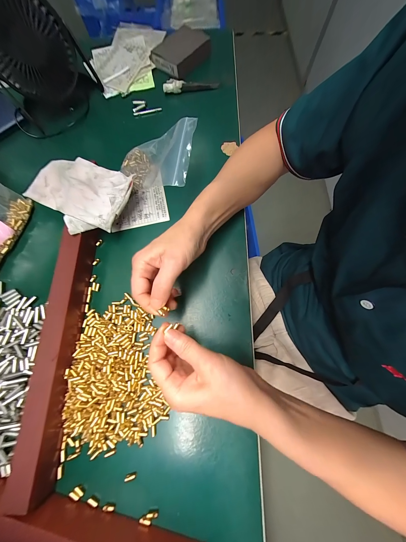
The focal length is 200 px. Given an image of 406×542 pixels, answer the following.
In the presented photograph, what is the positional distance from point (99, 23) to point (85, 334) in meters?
2.02

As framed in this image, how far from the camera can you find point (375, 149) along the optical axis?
0.19 m

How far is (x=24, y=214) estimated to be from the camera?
0.30 metres

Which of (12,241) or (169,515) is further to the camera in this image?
(12,241)

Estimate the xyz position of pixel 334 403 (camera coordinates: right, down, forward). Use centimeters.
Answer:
(24.7, 24.8, 37.6)

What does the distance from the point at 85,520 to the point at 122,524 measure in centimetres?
3.7

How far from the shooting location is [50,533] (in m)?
0.19

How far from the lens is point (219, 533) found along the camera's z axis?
205 millimetres

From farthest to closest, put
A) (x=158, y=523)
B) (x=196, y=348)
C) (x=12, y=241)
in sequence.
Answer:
(x=12, y=241), (x=158, y=523), (x=196, y=348)

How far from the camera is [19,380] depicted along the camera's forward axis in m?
0.24

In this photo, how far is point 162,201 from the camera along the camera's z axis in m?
0.31

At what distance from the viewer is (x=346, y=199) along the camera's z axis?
9.04 inches

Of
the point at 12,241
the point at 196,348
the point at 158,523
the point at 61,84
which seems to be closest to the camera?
the point at 196,348

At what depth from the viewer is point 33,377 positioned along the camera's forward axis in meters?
0.24

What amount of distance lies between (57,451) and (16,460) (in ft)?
0.15

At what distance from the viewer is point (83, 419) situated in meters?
0.22

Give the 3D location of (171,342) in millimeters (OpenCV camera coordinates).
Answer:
(-29, 66, 185)

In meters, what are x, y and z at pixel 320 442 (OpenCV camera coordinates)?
(0.100, 0.145, 0.170)

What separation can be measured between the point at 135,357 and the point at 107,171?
0.836ft

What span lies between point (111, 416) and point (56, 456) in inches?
2.71

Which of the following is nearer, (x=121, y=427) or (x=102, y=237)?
(x=121, y=427)

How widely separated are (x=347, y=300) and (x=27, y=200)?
1.518 ft
